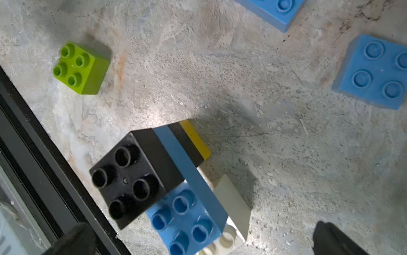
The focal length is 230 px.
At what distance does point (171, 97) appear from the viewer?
17.9 cm

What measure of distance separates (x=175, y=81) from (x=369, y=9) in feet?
0.444

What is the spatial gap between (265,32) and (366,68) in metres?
0.064

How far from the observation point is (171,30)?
0.566 feet

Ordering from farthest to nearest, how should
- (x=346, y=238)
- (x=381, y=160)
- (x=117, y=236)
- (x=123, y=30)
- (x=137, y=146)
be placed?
(x=117, y=236)
(x=123, y=30)
(x=381, y=160)
(x=137, y=146)
(x=346, y=238)

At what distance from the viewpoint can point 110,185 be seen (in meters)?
0.125

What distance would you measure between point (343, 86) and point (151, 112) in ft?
0.440

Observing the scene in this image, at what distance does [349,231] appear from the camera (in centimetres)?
16.1

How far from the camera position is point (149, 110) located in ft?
0.608

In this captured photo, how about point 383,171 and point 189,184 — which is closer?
point 189,184

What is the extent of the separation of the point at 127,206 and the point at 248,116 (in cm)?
9.6

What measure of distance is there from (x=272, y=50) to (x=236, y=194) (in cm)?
9.7

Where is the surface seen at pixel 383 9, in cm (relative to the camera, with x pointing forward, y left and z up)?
(13.9, -11.1, 6.8)

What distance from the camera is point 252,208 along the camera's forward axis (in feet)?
0.574

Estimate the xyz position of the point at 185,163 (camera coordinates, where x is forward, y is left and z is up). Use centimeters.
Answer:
(13.7, 1.0, -1.9)

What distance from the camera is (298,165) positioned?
0.163 m

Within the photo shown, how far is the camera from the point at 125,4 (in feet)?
0.587

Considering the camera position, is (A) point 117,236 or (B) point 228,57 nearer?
(B) point 228,57

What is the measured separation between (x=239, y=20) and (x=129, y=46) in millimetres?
90

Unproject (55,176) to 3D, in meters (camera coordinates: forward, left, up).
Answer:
(0.220, 0.140, -0.042)

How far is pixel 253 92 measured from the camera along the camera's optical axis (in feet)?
0.538

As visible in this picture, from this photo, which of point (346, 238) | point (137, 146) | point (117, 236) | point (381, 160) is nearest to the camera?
point (346, 238)

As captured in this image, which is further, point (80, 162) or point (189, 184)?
point (80, 162)
